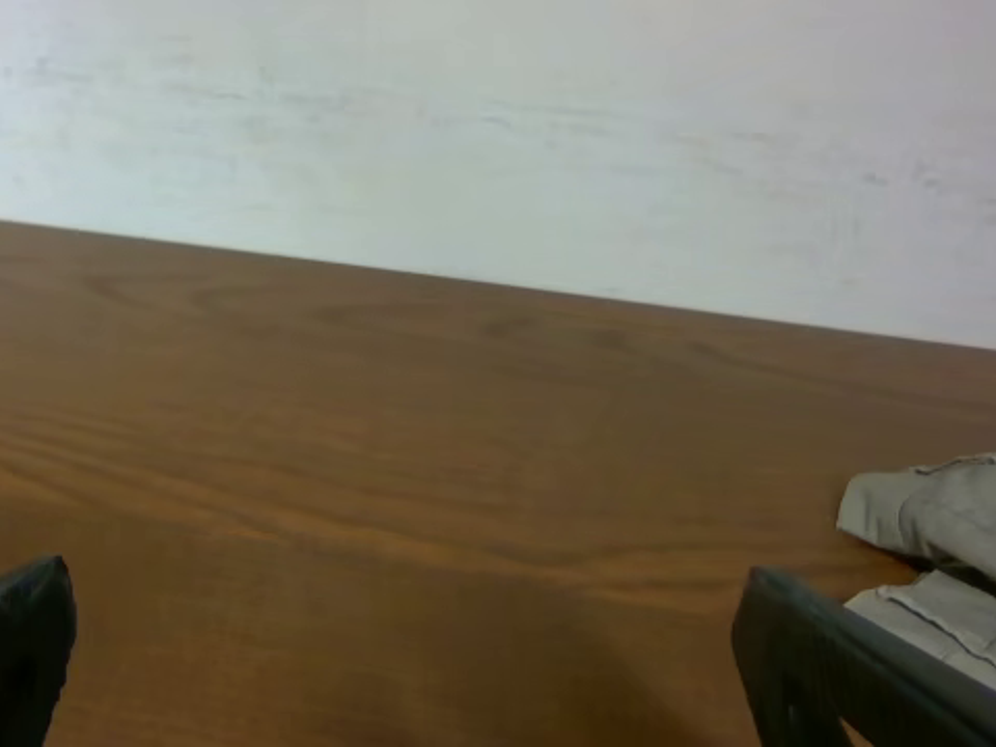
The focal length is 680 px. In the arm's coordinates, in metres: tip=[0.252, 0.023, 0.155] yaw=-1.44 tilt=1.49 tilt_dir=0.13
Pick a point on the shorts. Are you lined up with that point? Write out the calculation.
Shorts: pixel (980, 530)
Where the gripper would land, going straight down: below the picture
Error right in the picture ≈ 0.275 m
Error up in the picture ≈ 0.176 m
Picture right, in the arm's axes = (cos(yaw), sin(yaw)) = (cos(-1.44), sin(-1.44)) = (0.130, -0.991)
Picture up, in the arm's axes = (-sin(yaw), cos(yaw)) = (0.991, 0.130)
Move = error right × picture right + error up × picture up = 0.275 × (0.130, -0.991) + 0.176 × (0.991, 0.130) = (0.210, -0.250) m
New position = tip + move = (0.252, 0.023) + (0.210, -0.250) = (0.462, -0.227) m
Length of the move = √(0.210² + (-0.250)²) = 0.326 m
Lined up (within 0.02 m)? 0.326 ≥ 0.02, so no
